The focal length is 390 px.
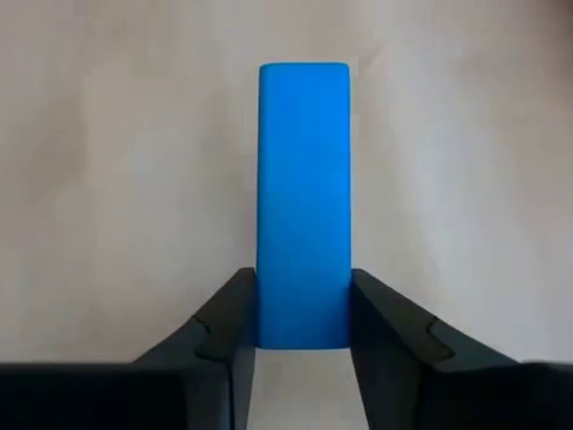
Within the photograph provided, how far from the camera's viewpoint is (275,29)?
195 mm

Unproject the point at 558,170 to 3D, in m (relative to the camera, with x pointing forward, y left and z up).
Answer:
(0.199, -0.135, 0.022)

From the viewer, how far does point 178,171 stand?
6.65 inches

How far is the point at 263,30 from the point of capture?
0.194 m

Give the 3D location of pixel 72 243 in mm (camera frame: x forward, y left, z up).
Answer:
(154, 89, -12)

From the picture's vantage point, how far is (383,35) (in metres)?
0.203

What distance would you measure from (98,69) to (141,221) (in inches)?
3.00

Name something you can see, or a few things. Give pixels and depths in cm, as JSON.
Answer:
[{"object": "flat blue bar", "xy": [305, 179], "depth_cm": 9.9}]

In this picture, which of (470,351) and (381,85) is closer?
(470,351)

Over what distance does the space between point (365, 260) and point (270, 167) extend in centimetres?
8.8

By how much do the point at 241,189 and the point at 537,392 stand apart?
14.2cm

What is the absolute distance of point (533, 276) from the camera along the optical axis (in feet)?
0.598

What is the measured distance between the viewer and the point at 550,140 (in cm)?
20.3

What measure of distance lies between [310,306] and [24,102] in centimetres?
15.9

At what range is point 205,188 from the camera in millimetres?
169

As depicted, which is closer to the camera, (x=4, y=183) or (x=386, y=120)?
(x=4, y=183)

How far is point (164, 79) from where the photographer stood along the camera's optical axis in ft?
0.587

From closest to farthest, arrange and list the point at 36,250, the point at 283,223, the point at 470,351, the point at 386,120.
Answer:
1. the point at 470,351
2. the point at 283,223
3. the point at 36,250
4. the point at 386,120
